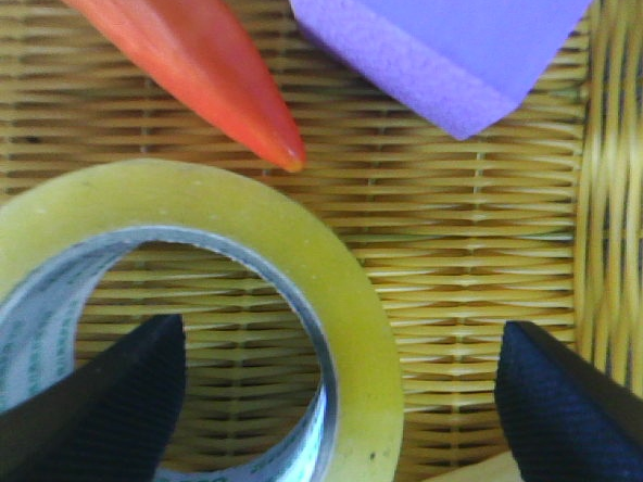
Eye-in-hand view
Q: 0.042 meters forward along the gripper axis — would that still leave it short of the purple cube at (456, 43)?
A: nope
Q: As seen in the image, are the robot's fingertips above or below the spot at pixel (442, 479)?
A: The robot's fingertips appear above the spot at pixel (442, 479) in the image.
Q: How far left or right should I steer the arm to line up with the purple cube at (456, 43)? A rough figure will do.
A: I'd say 2 centimeters to the right.
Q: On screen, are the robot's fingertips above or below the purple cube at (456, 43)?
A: The robot's fingertips appear below the purple cube at (456, 43) in the shot.
